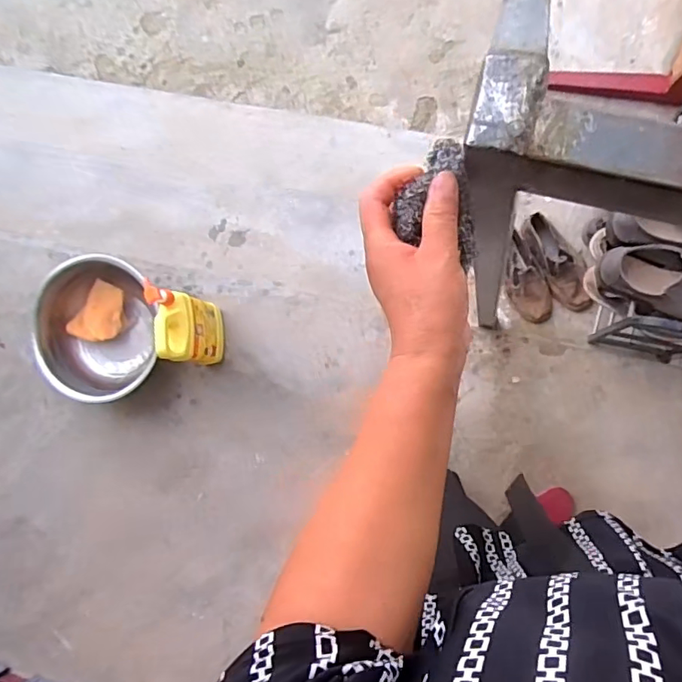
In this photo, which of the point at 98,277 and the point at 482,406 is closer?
the point at 482,406

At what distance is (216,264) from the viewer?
160.5 cm

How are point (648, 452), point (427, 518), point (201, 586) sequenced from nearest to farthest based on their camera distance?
point (427, 518) < point (648, 452) < point (201, 586)

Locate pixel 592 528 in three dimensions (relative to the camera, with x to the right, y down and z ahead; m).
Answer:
(0.212, 0.158, 0.401)

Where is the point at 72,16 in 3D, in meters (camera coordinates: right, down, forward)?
(-1.000, -1.212, 2.299)

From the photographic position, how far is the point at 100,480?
142.1 cm

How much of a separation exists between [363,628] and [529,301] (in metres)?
1.179

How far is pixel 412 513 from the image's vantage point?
0.970ft

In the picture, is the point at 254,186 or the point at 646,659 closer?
the point at 646,659

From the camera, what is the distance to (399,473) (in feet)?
0.968

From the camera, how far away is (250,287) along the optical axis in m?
1.329

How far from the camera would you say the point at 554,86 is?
4.418 feet

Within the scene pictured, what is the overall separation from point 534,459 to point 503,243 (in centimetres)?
55.9

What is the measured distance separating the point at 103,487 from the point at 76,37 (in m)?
1.802

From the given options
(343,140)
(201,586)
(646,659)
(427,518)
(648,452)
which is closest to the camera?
(646,659)

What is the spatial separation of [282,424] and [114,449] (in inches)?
18.54

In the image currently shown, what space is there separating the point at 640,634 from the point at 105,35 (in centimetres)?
262.6

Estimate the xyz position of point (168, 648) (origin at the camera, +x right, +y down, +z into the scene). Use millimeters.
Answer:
(-440, 794, 1308)

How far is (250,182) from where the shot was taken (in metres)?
1.661

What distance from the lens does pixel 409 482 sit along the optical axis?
0.297 m

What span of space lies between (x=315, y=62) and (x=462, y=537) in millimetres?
1951

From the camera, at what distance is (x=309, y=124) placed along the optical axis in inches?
69.36

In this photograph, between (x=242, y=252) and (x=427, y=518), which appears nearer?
(x=427, y=518)
